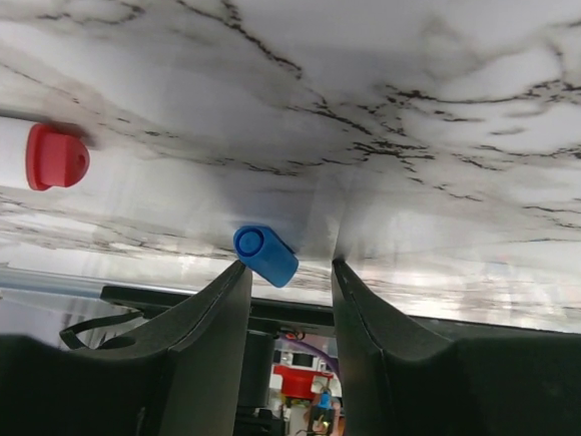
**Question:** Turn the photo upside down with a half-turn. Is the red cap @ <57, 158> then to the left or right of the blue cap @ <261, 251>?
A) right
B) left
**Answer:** A

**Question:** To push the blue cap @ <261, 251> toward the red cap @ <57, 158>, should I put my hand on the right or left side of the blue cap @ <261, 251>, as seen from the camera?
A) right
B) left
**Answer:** A

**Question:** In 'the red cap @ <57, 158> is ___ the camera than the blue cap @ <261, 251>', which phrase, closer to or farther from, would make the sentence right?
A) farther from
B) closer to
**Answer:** B

